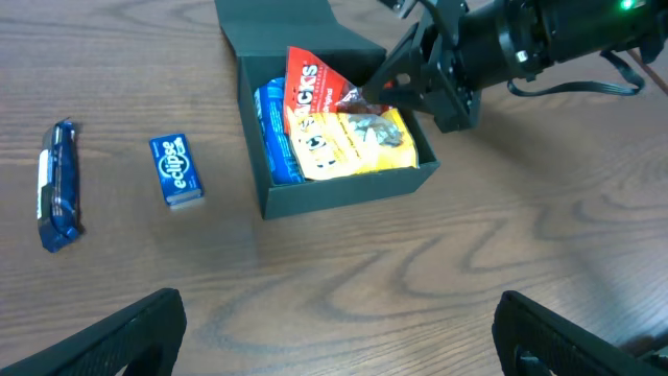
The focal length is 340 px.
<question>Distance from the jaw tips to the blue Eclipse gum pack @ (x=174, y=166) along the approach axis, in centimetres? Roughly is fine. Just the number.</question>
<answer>27</answer>
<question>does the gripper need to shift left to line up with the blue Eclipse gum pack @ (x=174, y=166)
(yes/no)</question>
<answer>yes</answer>
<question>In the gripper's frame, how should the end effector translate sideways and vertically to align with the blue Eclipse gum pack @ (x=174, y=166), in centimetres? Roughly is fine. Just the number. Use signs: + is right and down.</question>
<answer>-18, 7</answer>
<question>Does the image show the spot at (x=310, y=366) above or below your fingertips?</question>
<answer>below</answer>
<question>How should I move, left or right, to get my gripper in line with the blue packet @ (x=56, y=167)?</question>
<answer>left</answer>
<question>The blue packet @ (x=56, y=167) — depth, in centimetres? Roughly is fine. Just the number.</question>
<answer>34</answer>
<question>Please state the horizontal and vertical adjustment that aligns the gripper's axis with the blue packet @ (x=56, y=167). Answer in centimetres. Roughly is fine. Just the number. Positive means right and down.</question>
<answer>-28, 6</answer>
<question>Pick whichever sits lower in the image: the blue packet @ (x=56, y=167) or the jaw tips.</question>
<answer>the jaw tips</answer>
